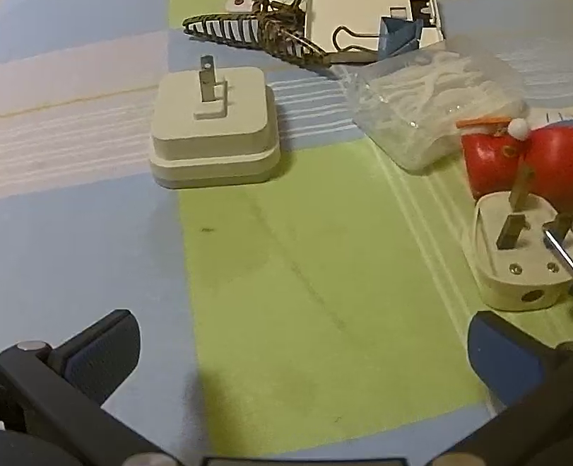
For this image, is the camera closer to the surface at (511, 377) or not, when compared with the bench @ (249, 276)? Answer in JSON. Answer: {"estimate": true}
What's the 3D distance the bench @ (249, 276) to the surface at (521, 358)? Use centimeters. Answer in JSON. Answer: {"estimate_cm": 12.9}
How far does the surface at (467, 153) lie from the point of view of this shot? Use centimeters. Answer in JSON. Answer: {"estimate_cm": 22.6}
distance from camera to the surface at (6, 201)? Use centimeters. Answer in JSON. Answer: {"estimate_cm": 24.9}
Work out how far the surface at (217, 100) is from the camera's viewpoint. Use centimeters. Answer in JSON. Answer: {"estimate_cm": 24.2}
